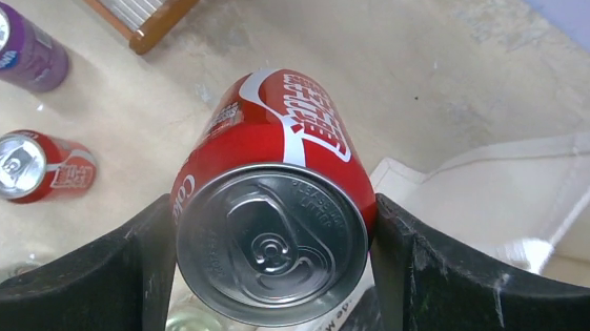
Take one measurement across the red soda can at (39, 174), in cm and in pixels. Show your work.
Actual size: about 6.0 cm
Opposite edges: (33, 131), (43, 199)
Apparent size = sqrt((43 - 33)^2 + (199 - 131)^2) = 69 px
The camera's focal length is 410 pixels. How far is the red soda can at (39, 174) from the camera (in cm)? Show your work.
Distance = focal length * actual size / apparent size = 410 * 6.0 / 69 = 35.7 cm
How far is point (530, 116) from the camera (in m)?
0.516
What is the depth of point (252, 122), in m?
0.138
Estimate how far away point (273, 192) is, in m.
0.122
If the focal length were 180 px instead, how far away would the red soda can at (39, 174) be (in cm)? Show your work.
Distance = focal length * actual size / apparent size = 180 * 6.0 / 69 = 15.7 cm
